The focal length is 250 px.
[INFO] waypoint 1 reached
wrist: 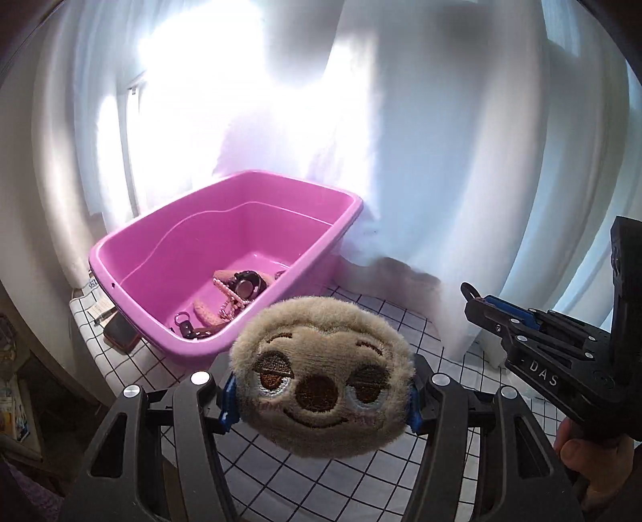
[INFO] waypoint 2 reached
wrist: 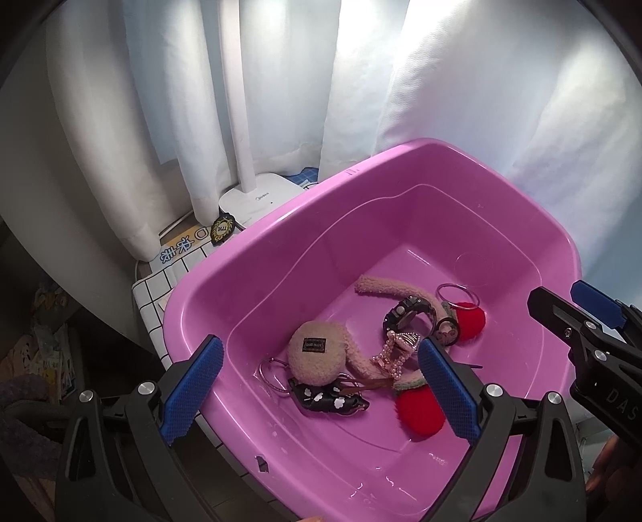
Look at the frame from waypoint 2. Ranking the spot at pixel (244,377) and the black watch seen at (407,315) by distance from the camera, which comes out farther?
black watch seen at (407,315)
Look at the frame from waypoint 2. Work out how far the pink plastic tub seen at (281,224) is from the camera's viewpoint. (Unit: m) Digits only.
0.165
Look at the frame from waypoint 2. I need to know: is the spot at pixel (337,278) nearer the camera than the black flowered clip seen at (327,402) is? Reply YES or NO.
NO.
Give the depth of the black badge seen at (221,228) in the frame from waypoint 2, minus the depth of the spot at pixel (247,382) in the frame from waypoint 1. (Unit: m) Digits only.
0.320
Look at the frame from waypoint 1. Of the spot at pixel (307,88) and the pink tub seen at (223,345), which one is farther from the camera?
spot at pixel (307,88)
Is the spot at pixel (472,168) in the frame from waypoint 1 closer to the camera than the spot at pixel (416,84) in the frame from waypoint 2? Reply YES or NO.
NO.
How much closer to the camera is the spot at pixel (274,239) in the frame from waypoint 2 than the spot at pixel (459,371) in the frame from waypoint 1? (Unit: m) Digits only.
0.187
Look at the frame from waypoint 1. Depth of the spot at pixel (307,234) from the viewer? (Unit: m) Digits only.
0.464
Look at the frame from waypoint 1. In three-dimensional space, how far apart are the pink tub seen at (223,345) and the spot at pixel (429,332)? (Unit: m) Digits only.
0.389
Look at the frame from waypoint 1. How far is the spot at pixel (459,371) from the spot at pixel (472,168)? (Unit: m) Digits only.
0.333
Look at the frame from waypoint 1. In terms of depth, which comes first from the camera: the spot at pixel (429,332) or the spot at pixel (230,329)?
spot at pixel (230,329)
